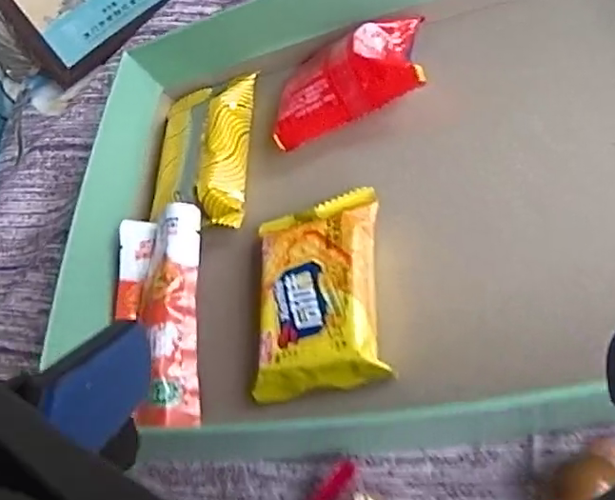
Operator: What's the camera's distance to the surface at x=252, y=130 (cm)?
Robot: 40.4 cm
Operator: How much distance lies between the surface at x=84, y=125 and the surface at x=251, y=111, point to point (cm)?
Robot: 14.6 cm
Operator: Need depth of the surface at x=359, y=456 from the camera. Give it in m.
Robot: 0.288 m
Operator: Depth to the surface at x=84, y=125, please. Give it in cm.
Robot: 48.4 cm
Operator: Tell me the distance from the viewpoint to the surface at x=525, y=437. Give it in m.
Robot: 0.255 m
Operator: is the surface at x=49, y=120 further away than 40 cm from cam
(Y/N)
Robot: Y
